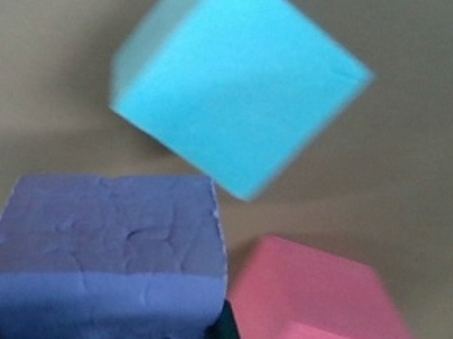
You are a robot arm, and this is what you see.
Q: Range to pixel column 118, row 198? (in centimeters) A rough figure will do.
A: 16
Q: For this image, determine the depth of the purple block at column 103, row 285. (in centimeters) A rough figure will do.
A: 13
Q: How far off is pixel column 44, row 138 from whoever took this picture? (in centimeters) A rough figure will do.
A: 26
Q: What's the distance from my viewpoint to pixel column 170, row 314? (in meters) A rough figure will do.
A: 0.14
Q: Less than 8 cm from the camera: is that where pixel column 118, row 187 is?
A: no
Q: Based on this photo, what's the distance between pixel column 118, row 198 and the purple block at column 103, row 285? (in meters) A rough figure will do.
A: 0.03
